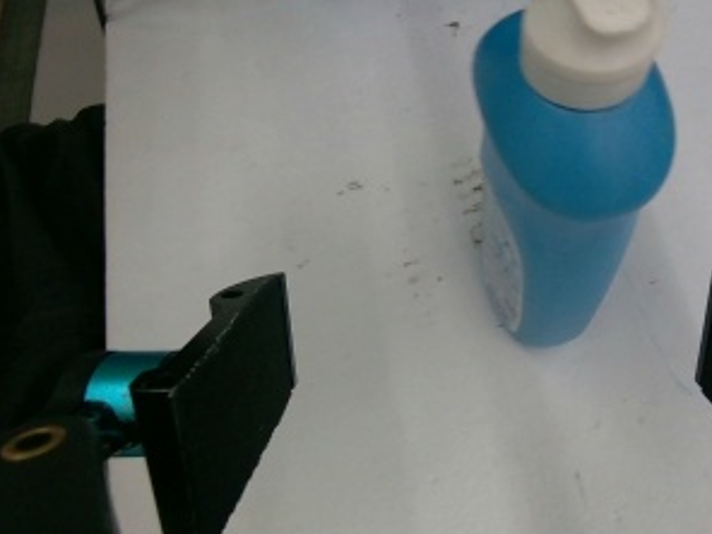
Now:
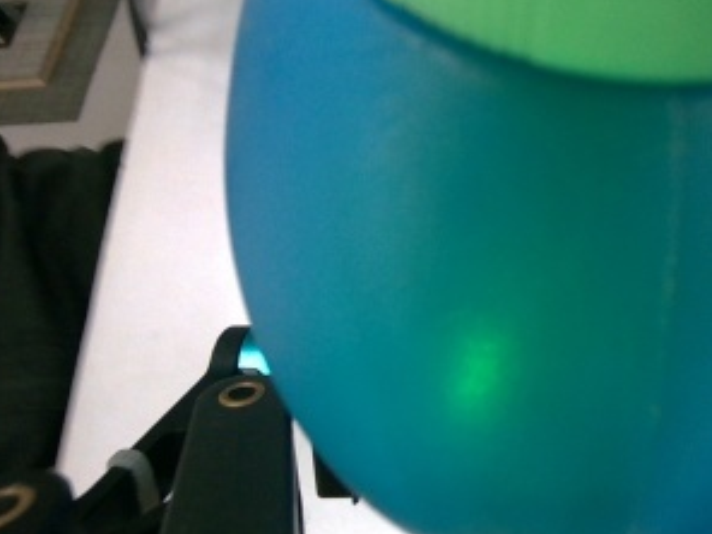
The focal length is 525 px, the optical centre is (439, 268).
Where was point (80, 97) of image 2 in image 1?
[27, 98]
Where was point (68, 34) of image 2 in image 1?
[0, 38]
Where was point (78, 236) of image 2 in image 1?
[77, 191]
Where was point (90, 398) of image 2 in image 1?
[120, 318]
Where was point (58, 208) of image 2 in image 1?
[53, 168]
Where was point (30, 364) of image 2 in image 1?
[60, 299]
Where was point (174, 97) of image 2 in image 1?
[141, 54]
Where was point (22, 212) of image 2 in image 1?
[22, 174]
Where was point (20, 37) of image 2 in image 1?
out of view
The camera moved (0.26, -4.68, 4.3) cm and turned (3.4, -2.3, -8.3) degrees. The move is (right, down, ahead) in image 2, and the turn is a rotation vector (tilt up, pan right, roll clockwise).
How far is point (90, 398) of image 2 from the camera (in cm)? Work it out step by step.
In image 1: (120, 318)
Lens distortion: small
Corrected for the turn = (120, 318) rotated by (-3.4, 2.3, 8.3) degrees = (141, 304)
Disparity in y = 304 - 398 = -94 px
Pixels from centre = 304 - 268 = 36 px
Depth = (focal length × move down - pixels from centre × move ahead) / disparity = (525 × (-4.68) - 36 × 4.3) / (-94) = (-2457 - 154.8) / (-94) = -2611.8 / (-94) = 27.8 cm
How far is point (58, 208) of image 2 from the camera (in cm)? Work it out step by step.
In image 1: (53, 168)
Lens distortion: small
Corrected for the turn = (53, 168) rotated by (-3.4, 2.3, 8.3) degrees = (104, 151)
Disparity in y = 151 - 208 = -57 px
Pixels from centre = 151 - 268 = -117 px
Depth = (focal length × move down - pixels from centre × move ahead) / disparity = (525 × (-4.68) - (-117) × 4.3) / (-57) = (-2457 - (-503.1)) / (-57) = -1953.9 / (-57) = 34.3 cm
